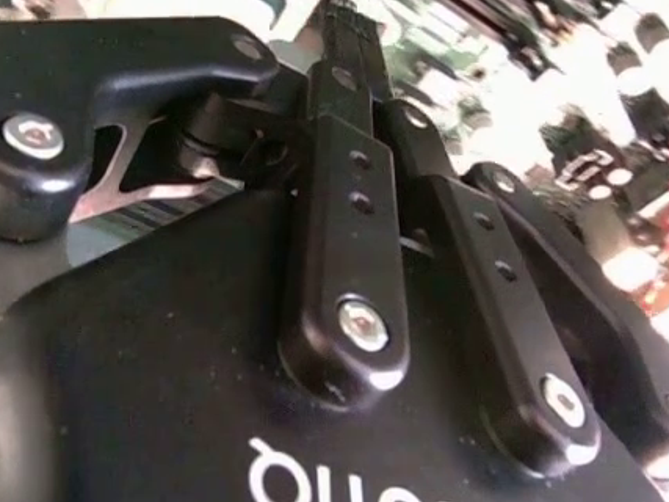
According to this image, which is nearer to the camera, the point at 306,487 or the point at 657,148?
the point at 306,487

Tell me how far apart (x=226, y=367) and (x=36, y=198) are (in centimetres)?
2.9

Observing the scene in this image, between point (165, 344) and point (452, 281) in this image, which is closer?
point (165, 344)

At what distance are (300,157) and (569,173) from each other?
0.408 ft

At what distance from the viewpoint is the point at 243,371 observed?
60 millimetres

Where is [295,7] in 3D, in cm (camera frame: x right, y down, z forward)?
(-1.0, -6.3, 16.0)

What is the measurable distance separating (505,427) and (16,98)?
0.222 ft

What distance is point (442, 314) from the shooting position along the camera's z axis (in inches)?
3.24

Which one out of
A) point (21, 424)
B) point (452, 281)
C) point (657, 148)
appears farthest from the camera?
point (657, 148)

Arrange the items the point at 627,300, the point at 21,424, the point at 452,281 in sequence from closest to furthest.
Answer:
1. the point at 21,424
2. the point at 452,281
3. the point at 627,300

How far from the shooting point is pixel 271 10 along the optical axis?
0.160 meters

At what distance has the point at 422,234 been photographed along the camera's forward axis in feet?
0.314

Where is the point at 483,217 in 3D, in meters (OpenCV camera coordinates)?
(0.022, -0.005, 0.095)

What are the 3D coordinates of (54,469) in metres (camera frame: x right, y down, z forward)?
(-0.022, 0.017, 0.047)

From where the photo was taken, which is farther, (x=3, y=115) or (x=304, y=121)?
(x=304, y=121)

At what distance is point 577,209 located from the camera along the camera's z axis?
22.0cm

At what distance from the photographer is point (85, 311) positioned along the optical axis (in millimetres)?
58

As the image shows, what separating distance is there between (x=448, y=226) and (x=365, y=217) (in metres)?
0.016

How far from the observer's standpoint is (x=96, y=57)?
8.5 cm

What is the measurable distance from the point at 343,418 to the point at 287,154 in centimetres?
5.0

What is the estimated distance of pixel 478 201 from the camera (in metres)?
0.098

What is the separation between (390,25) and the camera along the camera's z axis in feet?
0.559

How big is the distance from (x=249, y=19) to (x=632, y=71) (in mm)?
103
